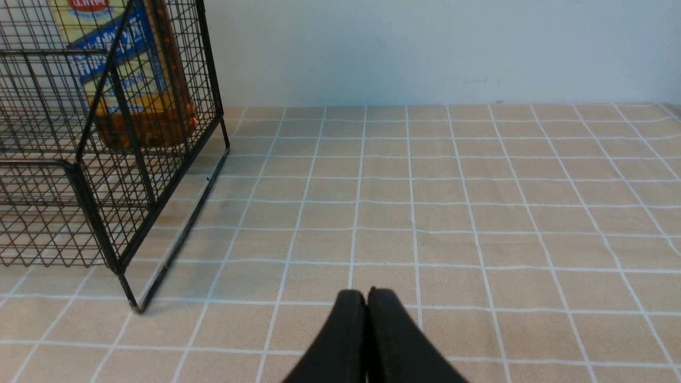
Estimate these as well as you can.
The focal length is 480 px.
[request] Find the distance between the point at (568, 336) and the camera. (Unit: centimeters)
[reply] 31.1 cm
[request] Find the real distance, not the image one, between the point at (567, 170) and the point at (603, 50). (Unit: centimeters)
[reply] 18.6 cm
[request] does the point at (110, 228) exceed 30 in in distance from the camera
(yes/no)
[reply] no
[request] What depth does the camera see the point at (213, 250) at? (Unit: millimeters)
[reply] 396 mm
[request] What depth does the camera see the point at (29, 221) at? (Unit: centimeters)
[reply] 43.6 cm
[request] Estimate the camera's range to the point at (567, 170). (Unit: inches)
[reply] 19.0 in
